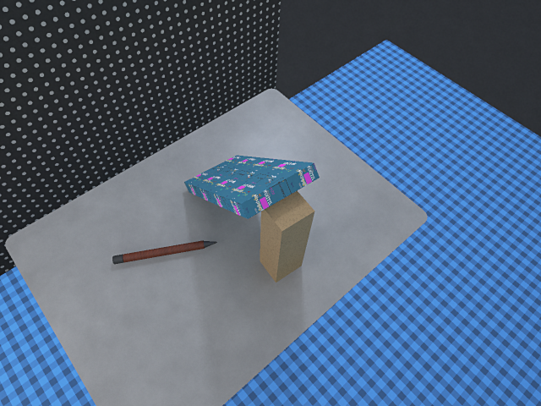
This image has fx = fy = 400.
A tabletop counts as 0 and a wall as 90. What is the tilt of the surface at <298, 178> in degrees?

47°

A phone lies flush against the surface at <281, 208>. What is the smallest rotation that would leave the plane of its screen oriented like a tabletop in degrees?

0°

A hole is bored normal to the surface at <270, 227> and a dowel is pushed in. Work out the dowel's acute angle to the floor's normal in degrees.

90°

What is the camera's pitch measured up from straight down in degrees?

33°

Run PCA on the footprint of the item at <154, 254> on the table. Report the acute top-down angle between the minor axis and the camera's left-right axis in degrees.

75°

